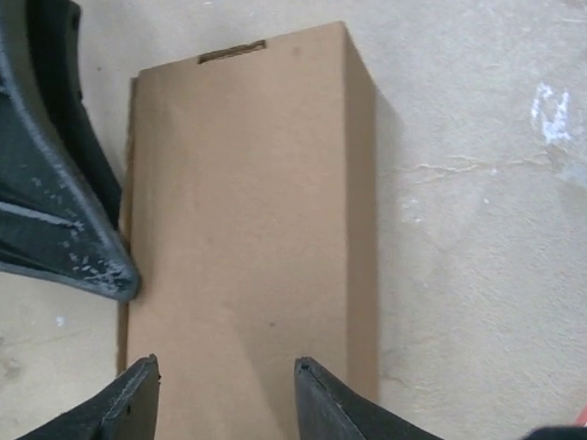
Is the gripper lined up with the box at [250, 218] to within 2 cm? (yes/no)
Yes.
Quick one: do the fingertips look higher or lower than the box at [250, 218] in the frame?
Lower.
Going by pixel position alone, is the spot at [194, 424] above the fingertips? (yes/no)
No.
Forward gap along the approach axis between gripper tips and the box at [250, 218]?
58 mm.
